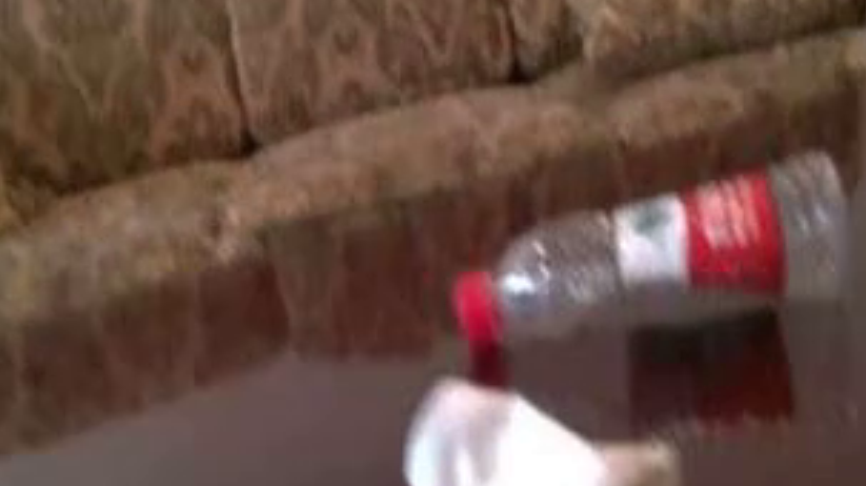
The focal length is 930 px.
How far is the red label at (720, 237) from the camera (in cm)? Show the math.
Physical span ≈ 5.3 cm
Edges: (686, 240), (783, 234)
Span in pixels = √((783 - 686)² + (240 - 234)²) = 97 px
Depth = focal length × physical span / span in pixels = 930 × 5.3 / 97 = 50.8 cm
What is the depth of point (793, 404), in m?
0.434
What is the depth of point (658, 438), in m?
0.428
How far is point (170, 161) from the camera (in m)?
1.746
